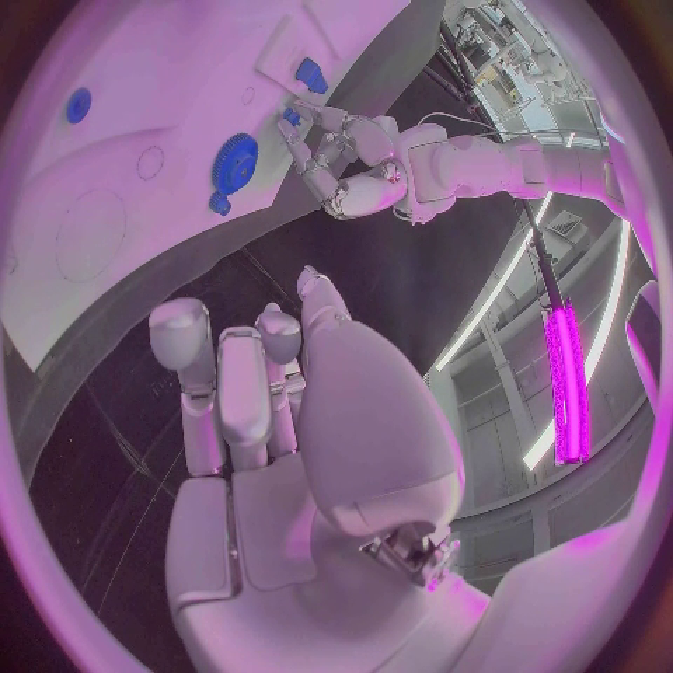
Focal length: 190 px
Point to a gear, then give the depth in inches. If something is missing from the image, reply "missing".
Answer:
(236,157), 6 in
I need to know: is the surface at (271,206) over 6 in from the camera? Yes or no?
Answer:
yes
